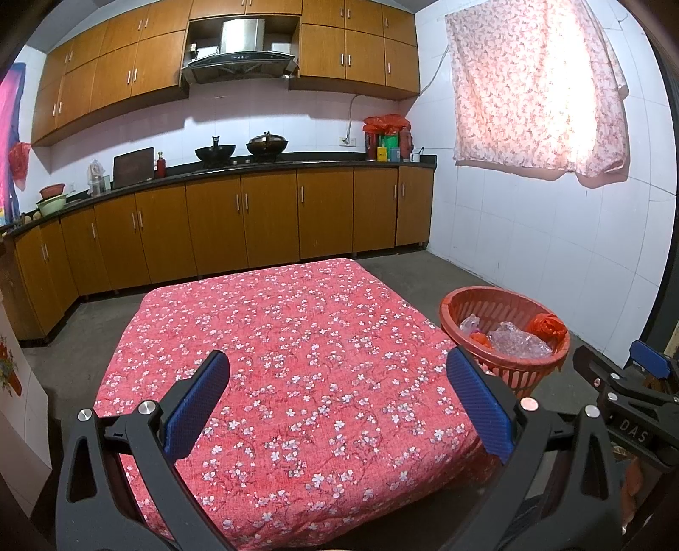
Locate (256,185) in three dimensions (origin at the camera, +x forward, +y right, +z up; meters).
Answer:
(1.571, -0.542, 0.585)

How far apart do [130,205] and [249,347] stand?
165.0 centimetres

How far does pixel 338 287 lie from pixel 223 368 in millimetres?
441

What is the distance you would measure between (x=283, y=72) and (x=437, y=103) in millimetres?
1298

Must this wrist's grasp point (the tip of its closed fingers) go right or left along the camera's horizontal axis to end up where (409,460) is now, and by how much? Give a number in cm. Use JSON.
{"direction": "right", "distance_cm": 6.7}

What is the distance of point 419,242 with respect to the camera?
2.213 m

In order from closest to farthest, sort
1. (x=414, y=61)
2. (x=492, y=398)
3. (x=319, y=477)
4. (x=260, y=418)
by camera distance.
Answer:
1. (x=492, y=398)
2. (x=319, y=477)
3. (x=260, y=418)
4. (x=414, y=61)

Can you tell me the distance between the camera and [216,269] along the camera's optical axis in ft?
5.503

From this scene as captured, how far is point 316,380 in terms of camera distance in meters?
0.298

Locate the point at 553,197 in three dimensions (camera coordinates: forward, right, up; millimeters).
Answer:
(1050, 1194, 432)

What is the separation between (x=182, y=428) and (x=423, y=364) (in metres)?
0.310

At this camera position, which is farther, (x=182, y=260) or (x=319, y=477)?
(x=182, y=260)

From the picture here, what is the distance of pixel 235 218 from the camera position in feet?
5.254

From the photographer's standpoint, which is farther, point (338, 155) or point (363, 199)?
point (338, 155)

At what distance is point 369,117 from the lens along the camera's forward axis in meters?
2.129

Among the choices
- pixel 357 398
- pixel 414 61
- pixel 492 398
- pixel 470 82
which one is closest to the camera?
pixel 492 398

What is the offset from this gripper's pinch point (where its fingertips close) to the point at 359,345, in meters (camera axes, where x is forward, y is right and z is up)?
(0.233, 0.028, -0.066)

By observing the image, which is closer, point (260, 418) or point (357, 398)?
point (260, 418)

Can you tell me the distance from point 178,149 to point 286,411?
225.0 centimetres

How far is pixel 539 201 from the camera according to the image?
1.149 m

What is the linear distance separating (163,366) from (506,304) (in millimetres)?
679

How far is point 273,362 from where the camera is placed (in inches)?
12.89

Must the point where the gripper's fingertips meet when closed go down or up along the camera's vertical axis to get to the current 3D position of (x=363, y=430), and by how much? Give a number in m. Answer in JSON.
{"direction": "down", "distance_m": 0.124}

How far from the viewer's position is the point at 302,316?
43.6 centimetres

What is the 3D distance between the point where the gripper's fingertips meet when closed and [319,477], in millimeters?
157

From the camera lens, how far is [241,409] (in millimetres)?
252

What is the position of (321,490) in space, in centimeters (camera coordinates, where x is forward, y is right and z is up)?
(17.0, -1.6, -18.8)
